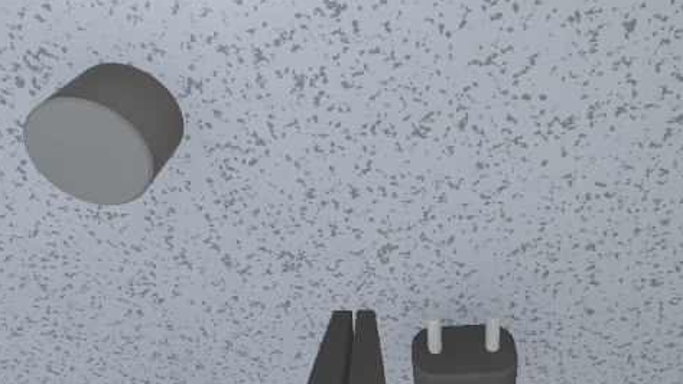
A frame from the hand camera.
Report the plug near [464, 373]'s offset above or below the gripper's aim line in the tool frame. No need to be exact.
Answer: 4 cm down.
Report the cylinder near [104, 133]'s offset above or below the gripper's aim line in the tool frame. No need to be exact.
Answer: 5 cm up.
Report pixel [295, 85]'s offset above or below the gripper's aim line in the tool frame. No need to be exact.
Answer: 5 cm up.
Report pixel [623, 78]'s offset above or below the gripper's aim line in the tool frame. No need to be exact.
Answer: 5 cm up.
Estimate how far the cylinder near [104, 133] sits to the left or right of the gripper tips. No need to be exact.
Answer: My estimate is 5 cm to the left.
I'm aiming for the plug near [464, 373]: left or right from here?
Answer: The plug near [464, 373]? right.
